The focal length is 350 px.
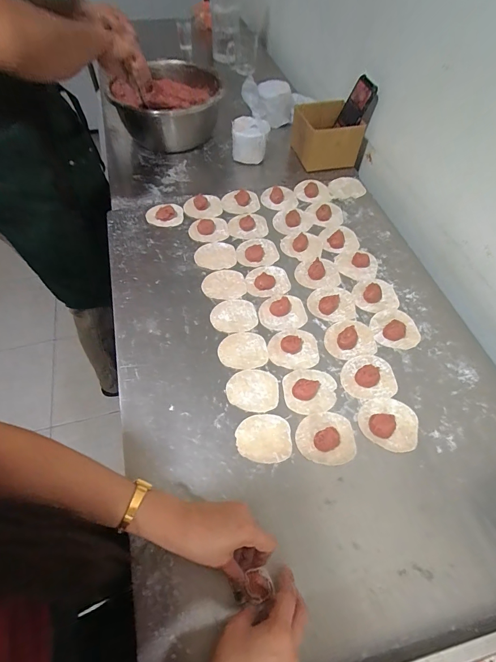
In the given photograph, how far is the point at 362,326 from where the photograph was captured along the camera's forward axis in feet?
2.01

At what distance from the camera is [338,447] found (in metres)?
0.49

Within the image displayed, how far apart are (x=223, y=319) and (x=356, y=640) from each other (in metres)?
0.46

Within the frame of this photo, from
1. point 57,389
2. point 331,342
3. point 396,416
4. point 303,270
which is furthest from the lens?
point 57,389

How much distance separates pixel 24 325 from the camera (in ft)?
4.92

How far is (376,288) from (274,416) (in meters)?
0.31

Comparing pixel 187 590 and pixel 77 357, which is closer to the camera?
pixel 187 590

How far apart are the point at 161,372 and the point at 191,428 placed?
10.4 cm

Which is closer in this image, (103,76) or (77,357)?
(103,76)

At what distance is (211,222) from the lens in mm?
716

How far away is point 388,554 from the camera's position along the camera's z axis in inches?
16.84

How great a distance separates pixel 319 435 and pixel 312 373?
106 mm

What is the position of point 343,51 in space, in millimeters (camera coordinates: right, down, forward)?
(269, -787, 978)

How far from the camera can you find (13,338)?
147.2 centimetres

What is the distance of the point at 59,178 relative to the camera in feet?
2.36

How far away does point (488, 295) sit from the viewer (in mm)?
614

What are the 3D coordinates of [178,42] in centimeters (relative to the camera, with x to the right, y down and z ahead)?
(-21.7, -90.3, 108.6)

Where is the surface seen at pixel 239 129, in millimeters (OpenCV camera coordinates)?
(-20, -455, 785)

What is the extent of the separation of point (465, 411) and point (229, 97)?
81.7cm

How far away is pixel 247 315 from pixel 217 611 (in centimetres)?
41.1

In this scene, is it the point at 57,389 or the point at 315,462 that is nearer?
the point at 315,462

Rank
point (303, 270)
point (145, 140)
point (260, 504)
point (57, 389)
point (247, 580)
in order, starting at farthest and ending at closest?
point (57, 389) > point (145, 140) > point (303, 270) > point (260, 504) > point (247, 580)

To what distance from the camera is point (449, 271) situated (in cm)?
68.4
